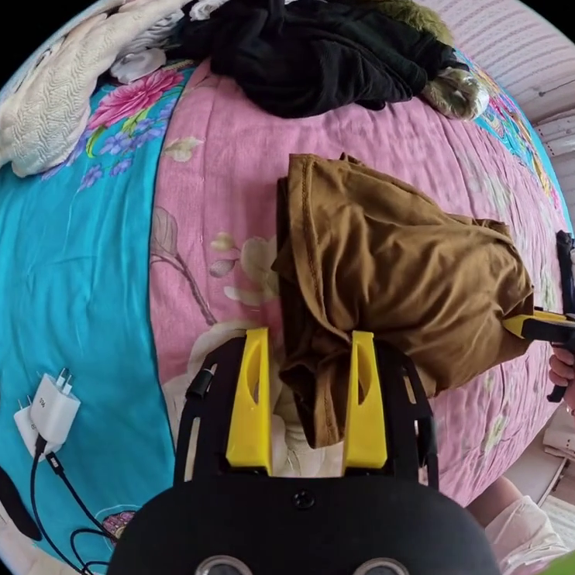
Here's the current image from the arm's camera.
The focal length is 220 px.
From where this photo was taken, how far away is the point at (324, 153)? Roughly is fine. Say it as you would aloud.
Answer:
Nineteen centimetres
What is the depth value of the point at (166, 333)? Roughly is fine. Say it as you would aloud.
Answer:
Fifteen centimetres
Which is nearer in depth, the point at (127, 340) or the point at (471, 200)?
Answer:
The point at (127, 340)
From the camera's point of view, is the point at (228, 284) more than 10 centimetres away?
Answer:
Yes
